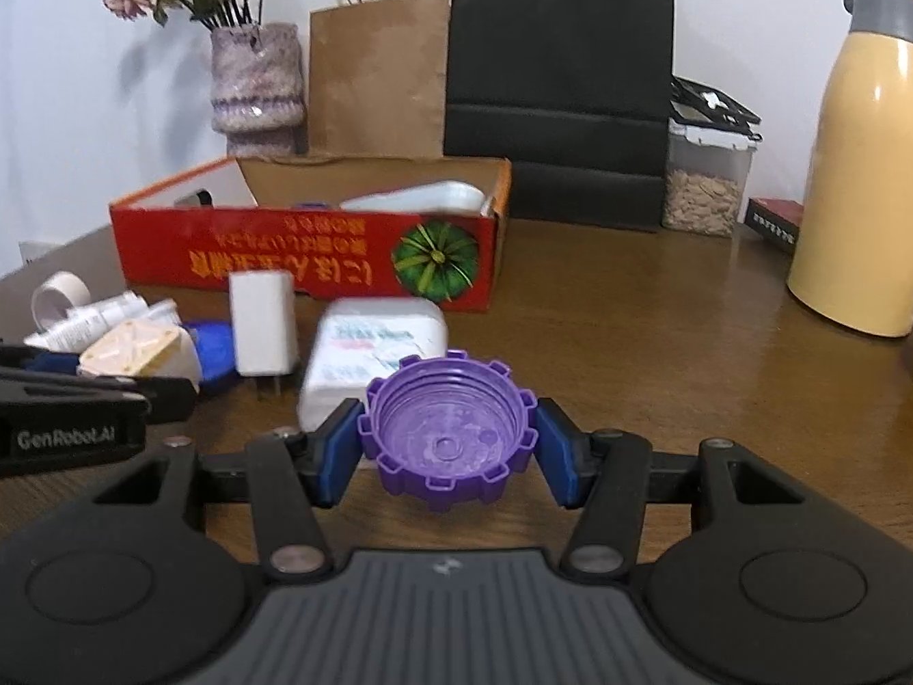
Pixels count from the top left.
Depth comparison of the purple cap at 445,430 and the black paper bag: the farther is the black paper bag.
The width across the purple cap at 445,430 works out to 1.8 in.
